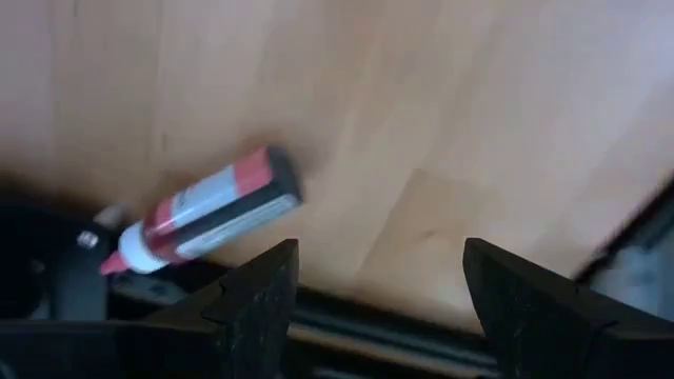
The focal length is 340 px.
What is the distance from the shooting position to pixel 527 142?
0.605 feet

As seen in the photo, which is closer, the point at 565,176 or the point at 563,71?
the point at 563,71

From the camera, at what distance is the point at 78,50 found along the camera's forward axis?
15.5 centimetres

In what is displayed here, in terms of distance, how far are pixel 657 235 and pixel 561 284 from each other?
0.214 meters

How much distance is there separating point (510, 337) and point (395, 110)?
4.78 inches

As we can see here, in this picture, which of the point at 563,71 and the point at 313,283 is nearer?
the point at 563,71

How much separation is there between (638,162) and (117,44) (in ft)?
0.918

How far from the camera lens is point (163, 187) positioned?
19.2 centimetres

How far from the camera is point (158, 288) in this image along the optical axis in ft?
0.655

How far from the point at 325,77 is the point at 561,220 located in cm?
17.0

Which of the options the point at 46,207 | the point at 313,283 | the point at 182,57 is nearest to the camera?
the point at 182,57

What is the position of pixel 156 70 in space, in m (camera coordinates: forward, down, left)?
(0.160, -0.058, 0.087)

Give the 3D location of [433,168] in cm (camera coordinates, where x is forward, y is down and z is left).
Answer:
(19.1, -1.4, -5.2)

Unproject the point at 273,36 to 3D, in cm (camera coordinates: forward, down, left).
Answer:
(15.4, -7.1, 3.0)

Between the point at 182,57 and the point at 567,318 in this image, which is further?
the point at 182,57

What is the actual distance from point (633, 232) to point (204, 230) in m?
0.260

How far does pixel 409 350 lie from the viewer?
244 millimetres

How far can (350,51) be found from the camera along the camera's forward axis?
15.8 centimetres

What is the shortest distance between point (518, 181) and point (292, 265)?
0.517 ft

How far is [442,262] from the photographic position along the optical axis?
8.90 inches

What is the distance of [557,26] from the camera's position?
0.155 metres

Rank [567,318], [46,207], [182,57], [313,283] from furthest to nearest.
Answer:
[313,283], [46,207], [182,57], [567,318]

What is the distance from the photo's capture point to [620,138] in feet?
0.606
